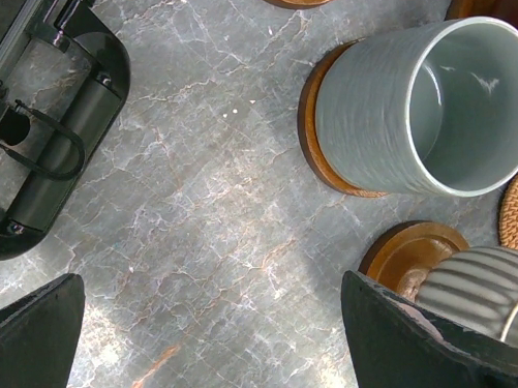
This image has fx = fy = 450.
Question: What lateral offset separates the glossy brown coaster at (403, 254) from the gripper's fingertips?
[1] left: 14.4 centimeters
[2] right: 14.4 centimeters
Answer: 2

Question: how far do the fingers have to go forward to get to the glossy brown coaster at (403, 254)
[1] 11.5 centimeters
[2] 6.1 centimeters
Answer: 1

